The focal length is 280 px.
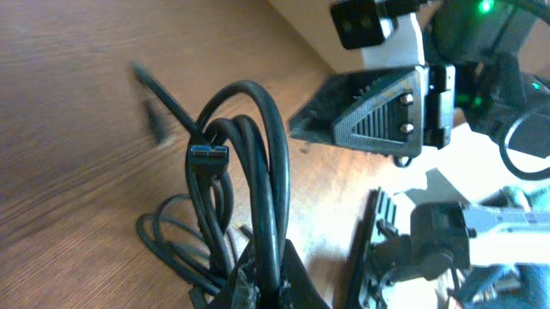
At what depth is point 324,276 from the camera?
15.82 inches

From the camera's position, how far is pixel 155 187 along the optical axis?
1.054ft

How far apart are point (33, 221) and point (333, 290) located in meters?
0.36

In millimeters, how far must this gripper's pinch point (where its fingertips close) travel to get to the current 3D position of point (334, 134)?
108

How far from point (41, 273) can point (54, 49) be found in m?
0.27

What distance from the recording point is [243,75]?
55.8 centimetres

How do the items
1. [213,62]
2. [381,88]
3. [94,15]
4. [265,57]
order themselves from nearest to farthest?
[381,88] < [94,15] < [213,62] < [265,57]

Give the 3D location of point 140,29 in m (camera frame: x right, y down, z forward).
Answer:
(-0.219, -0.204, 0.448)

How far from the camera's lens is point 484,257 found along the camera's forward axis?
34.8 centimetres

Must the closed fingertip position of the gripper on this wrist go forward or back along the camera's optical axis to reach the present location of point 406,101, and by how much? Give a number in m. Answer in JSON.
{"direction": "forward", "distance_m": 0.097}

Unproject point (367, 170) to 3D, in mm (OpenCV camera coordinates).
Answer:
(215, 35, 656)

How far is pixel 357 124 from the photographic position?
0.18 metres

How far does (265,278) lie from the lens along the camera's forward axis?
0.07 metres

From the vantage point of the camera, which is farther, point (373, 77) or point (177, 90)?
point (177, 90)

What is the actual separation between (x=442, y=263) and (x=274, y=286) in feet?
1.26

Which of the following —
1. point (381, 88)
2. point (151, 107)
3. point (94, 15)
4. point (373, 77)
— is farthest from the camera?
point (94, 15)

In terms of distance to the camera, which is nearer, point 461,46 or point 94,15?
point 461,46

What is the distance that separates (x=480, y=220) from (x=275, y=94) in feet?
1.35

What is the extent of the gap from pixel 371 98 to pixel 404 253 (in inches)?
12.43

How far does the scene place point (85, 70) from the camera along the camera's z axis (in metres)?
0.35

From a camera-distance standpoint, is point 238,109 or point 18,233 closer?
point 18,233

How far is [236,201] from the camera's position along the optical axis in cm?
38.0

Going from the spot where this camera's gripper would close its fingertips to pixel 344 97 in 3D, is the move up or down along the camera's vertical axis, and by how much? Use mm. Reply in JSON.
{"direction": "up", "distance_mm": 82}

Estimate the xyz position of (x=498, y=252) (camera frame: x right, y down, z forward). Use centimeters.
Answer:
(27.6, 12.1, 34.2)

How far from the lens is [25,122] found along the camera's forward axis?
0.904ft

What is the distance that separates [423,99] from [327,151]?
403 mm

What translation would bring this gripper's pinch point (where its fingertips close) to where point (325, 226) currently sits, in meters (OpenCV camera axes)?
(0.083, 0.084, 0.367)
